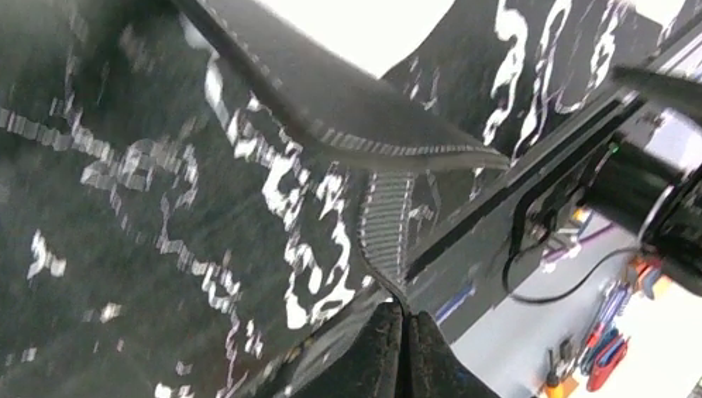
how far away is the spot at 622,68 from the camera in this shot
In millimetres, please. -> ~162 mm
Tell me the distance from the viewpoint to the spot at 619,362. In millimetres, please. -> ~959 mm
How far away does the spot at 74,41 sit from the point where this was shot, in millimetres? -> ~156 mm
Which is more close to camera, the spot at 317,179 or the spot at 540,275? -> the spot at 317,179
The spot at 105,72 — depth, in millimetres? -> ~165 mm
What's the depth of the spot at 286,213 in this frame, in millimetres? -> ~245 mm
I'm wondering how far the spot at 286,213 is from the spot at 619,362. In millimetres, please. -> ~897 mm
